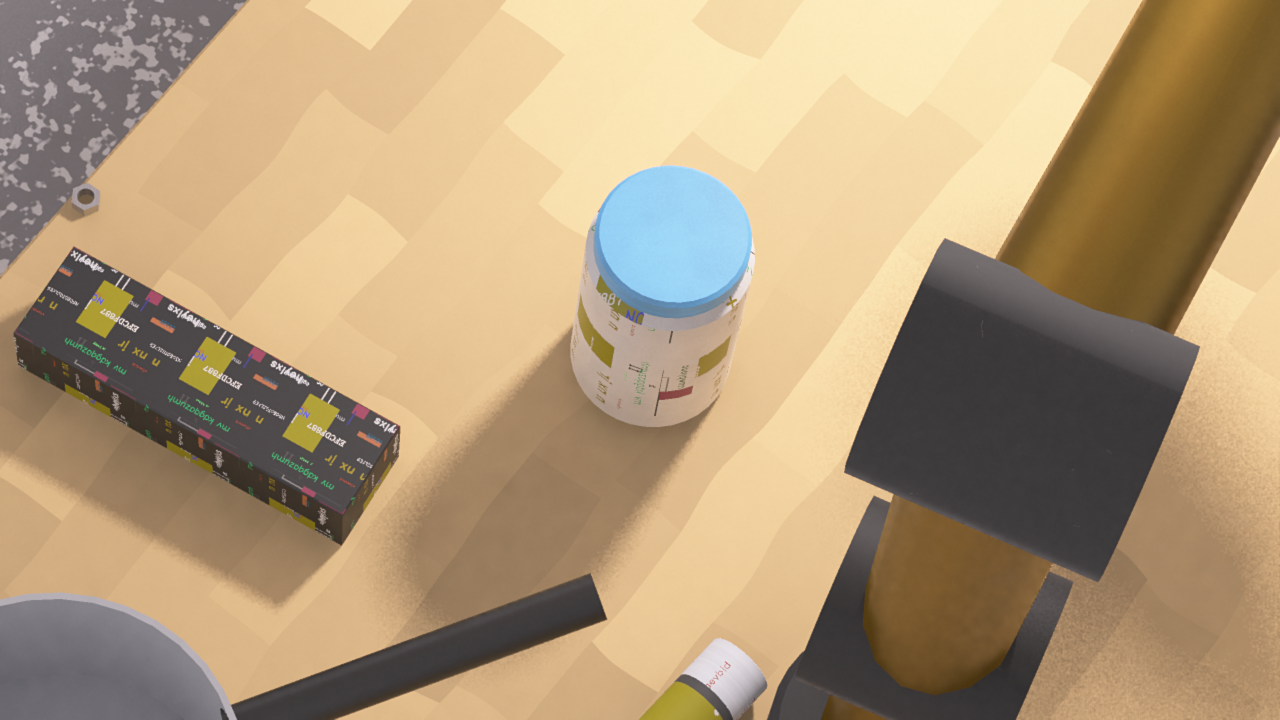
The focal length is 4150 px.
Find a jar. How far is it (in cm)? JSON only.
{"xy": [661, 296], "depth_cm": 185.2}
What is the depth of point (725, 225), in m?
1.87
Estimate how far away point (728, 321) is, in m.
1.89
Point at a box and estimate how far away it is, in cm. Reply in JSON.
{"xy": [207, 395], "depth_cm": 192.3}
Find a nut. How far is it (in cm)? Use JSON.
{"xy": [86, 191], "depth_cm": 199.9}
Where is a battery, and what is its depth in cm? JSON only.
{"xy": [711, 687], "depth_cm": 189.1}
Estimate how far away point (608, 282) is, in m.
1.86
